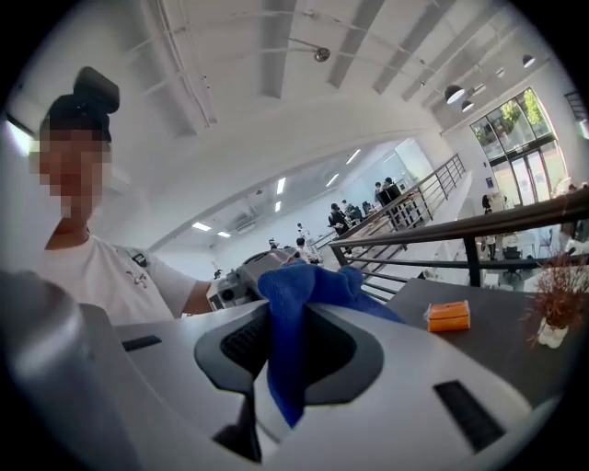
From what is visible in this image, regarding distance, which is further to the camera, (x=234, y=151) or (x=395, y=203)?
(x=395, y=203)

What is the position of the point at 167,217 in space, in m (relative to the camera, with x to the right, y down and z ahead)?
(-1.761, -0.230, 1.549)

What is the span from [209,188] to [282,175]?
3.405ft

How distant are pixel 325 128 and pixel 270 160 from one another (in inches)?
47.18

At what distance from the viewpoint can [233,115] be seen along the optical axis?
174.8 cm

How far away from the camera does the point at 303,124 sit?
1968mm

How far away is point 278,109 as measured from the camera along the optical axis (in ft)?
6.289

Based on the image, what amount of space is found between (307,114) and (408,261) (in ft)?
8.739

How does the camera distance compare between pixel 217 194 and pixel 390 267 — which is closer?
pixel 217 194

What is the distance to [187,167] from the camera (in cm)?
160.1

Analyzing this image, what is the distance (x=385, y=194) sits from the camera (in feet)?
9.770

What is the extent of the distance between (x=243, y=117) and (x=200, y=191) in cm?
140.1

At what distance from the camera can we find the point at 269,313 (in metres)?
0.090

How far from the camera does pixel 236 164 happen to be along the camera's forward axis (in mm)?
1739

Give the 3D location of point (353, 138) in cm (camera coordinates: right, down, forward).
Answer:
(108.3, -173.1, 211.6)

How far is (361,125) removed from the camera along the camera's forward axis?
7.213 ft

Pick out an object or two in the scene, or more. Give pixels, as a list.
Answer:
- cloth [290, 341]
